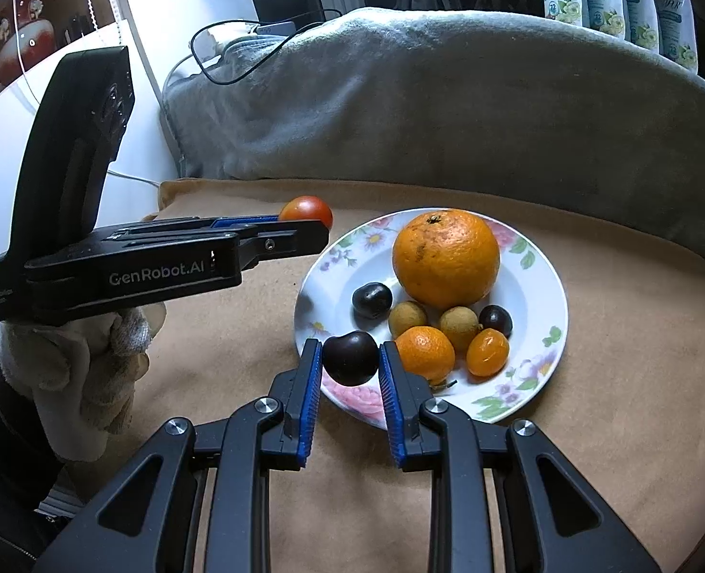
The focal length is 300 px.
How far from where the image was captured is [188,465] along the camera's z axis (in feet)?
0.182

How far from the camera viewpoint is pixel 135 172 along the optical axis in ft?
1.257

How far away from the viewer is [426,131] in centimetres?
22.9

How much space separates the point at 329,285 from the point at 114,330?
14.8cm

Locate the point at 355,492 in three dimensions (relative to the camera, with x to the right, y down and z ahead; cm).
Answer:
(0.2, 11.4, 13.5)

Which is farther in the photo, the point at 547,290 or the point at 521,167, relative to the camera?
the point at 521,167

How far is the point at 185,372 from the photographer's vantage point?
212mm

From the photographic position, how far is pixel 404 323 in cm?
18.0

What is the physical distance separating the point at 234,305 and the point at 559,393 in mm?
265

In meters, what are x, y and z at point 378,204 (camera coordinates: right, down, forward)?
(0.027, -0.083, 0.293)

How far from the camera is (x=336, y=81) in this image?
0.228 metres

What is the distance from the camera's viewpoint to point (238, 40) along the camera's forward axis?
0.777 ft

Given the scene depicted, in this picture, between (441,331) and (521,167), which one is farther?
(521,167)

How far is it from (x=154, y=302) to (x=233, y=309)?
0.592 ft

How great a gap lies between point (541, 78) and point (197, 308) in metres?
0.367

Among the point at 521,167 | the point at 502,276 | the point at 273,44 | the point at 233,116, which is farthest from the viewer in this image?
the point at 233,116

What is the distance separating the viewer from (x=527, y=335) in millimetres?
159

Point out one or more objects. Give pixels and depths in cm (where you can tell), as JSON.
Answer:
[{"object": "dark plum", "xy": [349, 357], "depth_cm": 11.3}, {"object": "grey blanket", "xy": [440, 91], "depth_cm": 19.6}, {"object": "tan blanket", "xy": [608, 355]}]
